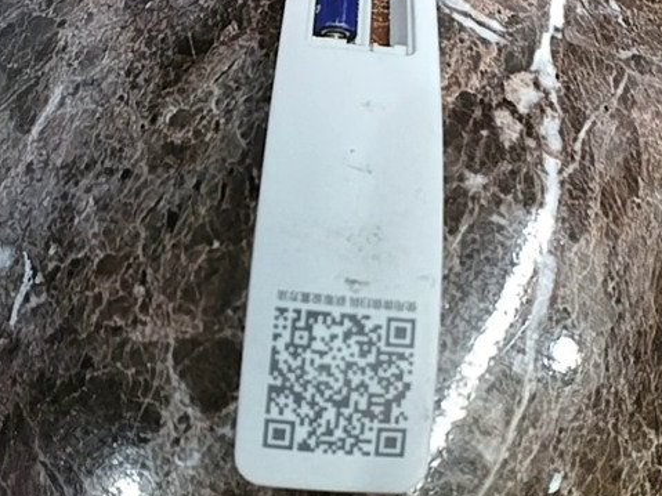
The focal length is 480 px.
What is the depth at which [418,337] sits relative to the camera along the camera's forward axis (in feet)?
0.27

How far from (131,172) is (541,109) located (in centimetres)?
11.0

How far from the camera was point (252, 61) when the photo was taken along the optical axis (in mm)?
116

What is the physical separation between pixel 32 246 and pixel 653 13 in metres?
0.22

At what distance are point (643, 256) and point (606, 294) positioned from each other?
19 millimetres

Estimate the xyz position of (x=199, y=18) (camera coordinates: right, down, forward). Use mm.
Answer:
(-36, -64, 119)

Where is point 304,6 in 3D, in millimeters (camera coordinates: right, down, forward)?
(-5, -55, 98)

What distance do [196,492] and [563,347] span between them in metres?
0.09

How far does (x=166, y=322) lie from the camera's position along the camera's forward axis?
100 mm

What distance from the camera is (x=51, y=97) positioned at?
11.0 centimetres

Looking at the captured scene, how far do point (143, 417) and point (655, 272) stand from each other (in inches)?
5.47

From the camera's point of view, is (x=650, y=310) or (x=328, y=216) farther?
(x=650, y=310)

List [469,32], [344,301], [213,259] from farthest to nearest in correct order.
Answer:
[469,32] > [213,259] > [344,301]

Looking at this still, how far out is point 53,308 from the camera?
3.87 inches

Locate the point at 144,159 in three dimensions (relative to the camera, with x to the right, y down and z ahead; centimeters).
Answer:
(-4.5, -2.2, 10.8)

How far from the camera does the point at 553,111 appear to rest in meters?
0.12

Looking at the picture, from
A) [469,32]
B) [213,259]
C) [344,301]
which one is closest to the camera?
[344,301]

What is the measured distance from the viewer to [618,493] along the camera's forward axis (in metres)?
0.10

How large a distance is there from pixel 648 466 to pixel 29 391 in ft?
0.53

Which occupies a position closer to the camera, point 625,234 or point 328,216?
point 328,216

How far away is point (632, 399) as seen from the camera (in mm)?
105

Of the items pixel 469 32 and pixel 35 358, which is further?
pixel 469 32

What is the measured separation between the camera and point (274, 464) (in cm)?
7.6
